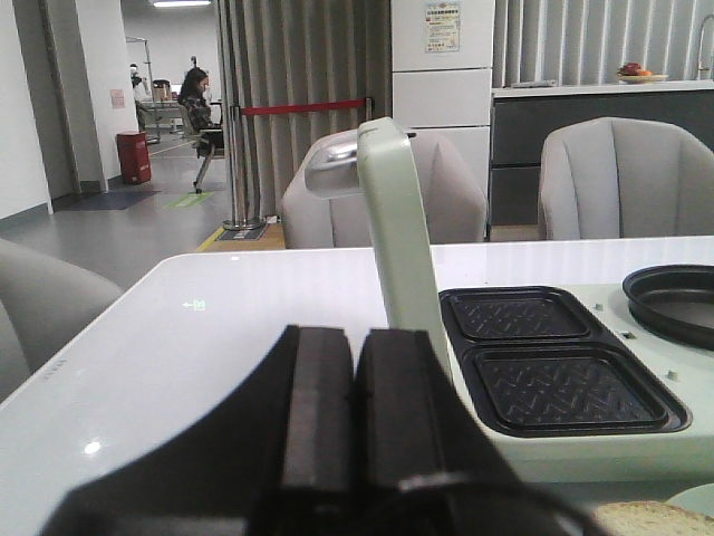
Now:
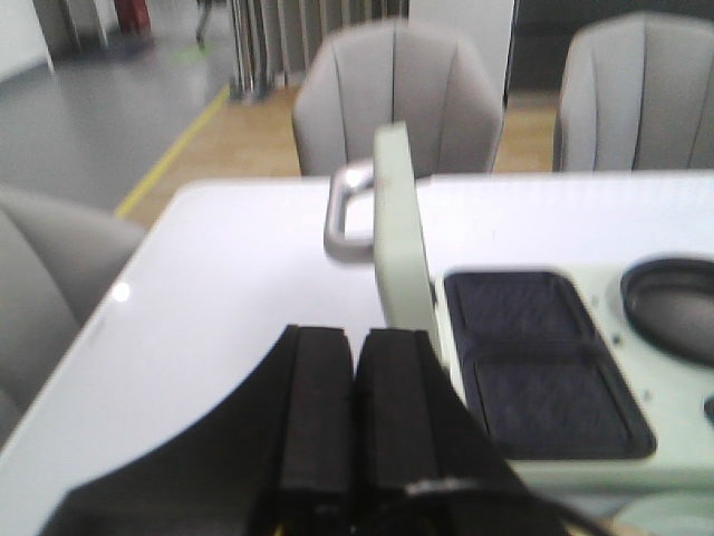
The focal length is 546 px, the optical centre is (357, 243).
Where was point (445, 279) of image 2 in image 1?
[441, 300]
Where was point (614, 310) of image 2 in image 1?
[620, 314]
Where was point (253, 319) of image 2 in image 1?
[232, 356]
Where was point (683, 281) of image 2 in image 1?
[688, 292]
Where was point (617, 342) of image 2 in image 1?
[629, 337]
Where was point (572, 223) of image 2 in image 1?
[566, 271]
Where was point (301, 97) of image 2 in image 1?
[291, 190]
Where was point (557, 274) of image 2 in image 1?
[555, 288]
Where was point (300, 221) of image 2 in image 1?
[286, 278]
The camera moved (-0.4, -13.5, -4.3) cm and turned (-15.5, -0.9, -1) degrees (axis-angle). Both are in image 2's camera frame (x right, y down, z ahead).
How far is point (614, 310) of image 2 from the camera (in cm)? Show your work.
In image 1: (620, 314)
Lens distortion: small
With the camera's turn undone = (620, 314) rotated by (15.5, 0.9, 1) degrees = (631, 170)
Shift in y = 170 - 310 = -140 px
Pixels from centre = 170 - 243 = -73 px
Depth = (focal length * move down - pixels from centre * move ahead) / shift = (546 * (-13.5) - (-73) * (-4.3)) / (-140) = (-7371 - 313.9) / (-140) = -7684.9 / (-140) = 54.9 cm
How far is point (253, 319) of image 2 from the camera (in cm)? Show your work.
In image 1: (232, 356)
Lens distortion: small
With the camera's turn undone = (232, 356) rotated by (15.5, 0.9, 1) degrees = (243, 204)
Shift in y = 204 - 319 = -115 px
Pixels from centre = 204 - 243 = -39 px
Depth = (focal length * move down - pixels from centre * move ahead) / shift = (546 * (-13.5) - (-39) * (-4.3)) / (-115) = (-7371 - 167.7) / (-115) = -7538.7 / (-115) = 65.6 cm
